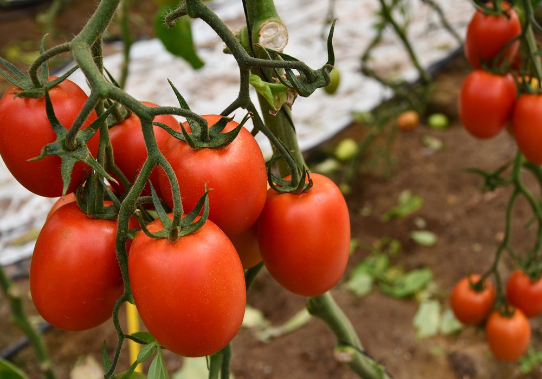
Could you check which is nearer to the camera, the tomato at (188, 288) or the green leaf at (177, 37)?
the tomato
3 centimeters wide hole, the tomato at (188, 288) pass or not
no
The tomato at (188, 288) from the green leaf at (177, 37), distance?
27.2 centimeters
